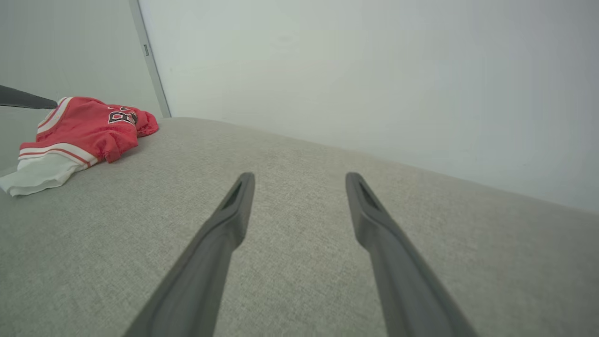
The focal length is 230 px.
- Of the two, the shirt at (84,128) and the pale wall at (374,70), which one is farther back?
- The pale wall
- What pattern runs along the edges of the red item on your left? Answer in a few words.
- Red and white stripes
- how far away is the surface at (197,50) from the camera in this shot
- 68.6 cm
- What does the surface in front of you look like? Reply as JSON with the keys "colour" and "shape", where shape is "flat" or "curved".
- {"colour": "grey", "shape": "flat"}
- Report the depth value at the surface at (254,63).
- 58.8 cm
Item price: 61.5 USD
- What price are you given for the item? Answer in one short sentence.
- The item's price is 61.5 USD.
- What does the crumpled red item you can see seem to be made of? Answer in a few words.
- Fabric
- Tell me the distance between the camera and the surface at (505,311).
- 13.4 cm
